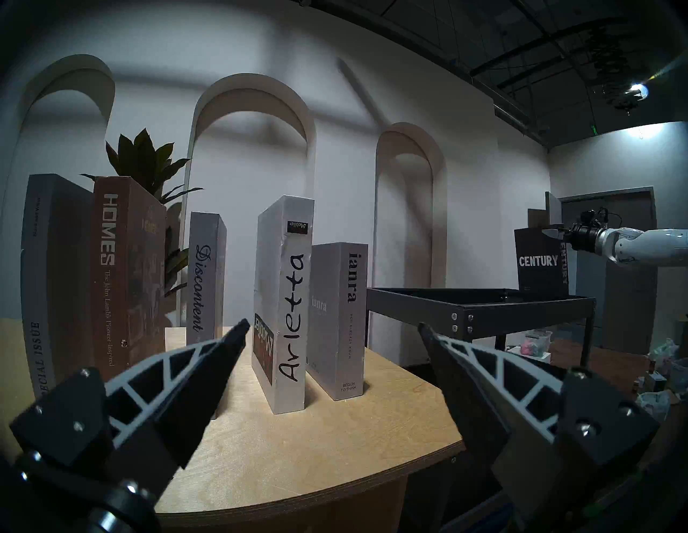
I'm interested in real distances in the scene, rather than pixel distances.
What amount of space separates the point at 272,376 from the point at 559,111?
6.213 metres

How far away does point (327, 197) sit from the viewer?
1.805 m

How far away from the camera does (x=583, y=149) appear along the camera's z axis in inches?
122.21

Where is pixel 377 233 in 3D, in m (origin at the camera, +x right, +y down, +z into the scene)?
(0.347, -0.264, 2.216)

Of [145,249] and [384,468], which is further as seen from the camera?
[145,249]

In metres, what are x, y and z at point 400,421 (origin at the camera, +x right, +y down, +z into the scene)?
(0.078, 0.193, 0.305)

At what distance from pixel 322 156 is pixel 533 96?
463.5 cm

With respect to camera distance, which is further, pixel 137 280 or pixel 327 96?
pixel 327 96

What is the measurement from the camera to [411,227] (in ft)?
7.791

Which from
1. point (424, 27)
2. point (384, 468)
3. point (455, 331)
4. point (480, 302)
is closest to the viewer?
point (384, 468)

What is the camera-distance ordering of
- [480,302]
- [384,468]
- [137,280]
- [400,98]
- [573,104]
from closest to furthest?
1. [384,468]
2. [137,280]
3. [480,302]
4. [400,98]
5. [573,104]

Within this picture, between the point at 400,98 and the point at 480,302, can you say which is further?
the point at 400,98

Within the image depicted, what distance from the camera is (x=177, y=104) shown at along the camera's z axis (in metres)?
1.377

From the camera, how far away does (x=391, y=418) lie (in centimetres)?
31.2

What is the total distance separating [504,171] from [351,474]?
3.810 m

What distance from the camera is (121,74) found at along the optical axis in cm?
120.9

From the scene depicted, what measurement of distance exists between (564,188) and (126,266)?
5004 mm

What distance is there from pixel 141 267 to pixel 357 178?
5.803ft

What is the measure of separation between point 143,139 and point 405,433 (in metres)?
1.422

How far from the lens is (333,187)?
1.823 metres

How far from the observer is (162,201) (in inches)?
49.04

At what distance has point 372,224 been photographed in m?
1.961

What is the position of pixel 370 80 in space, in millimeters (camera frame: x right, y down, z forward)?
(268, -1477, 1964)
